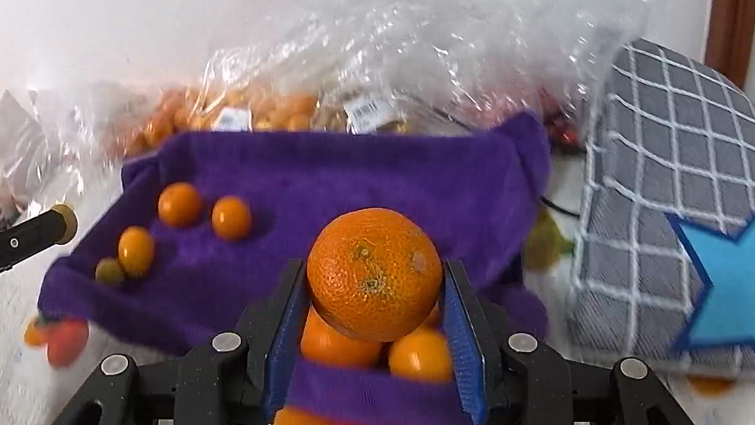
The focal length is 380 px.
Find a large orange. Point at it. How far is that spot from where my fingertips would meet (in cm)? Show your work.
Where the fingertips would meet: pixel (377, 277), depth ≈ 12.9 cm
Large orange: pixel (375, 272), depth ≈ 10.0 cm
Ahead = object depth - fingertip depth = 10.0 - 12.9 = -2.9 cm
Right of the fingertips ≈ -0.1 cm
Down from the fingertips ≈ -1.0 cm
Total distance = sqrt(ahead^2 + right^2 + down^2) = sqrt((-2.9)^2 + (-0.1)^2 + (-1.0)^2) = 3.1 cm
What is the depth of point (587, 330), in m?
0.168
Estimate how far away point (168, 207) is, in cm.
28.8
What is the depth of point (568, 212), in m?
0.269
